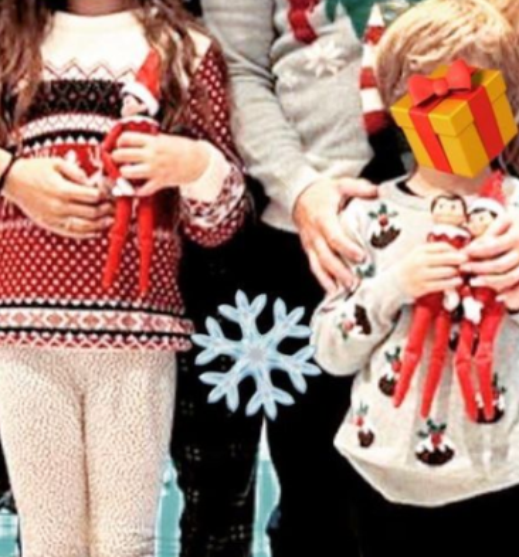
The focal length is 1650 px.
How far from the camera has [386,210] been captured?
1848 mm

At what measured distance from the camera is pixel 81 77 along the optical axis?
2031mm

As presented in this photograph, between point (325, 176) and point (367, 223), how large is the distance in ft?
0.51

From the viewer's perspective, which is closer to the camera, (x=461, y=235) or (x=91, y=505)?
(x=461, y=235)

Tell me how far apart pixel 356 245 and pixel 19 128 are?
1.58ft

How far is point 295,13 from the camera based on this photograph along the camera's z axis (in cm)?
205

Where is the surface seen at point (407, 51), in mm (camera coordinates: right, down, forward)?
(164, -251, 1811)

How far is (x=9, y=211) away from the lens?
2.06 m

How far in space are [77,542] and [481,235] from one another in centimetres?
68

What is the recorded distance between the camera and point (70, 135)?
202cm

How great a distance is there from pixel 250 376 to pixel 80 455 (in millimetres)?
234

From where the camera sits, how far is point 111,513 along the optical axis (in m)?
2.07

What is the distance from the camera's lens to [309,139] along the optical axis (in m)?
2.06

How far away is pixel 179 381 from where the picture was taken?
7.33 ft

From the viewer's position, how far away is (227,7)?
2.08 metres

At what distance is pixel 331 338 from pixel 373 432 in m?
0.12

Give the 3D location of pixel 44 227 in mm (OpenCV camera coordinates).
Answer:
(-263, -63, 2015)

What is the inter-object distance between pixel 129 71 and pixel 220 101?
0.42ft

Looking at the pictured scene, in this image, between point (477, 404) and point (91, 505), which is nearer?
point (477, 404)

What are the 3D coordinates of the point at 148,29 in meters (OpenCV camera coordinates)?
(-0.14, -0.31, 2.04)
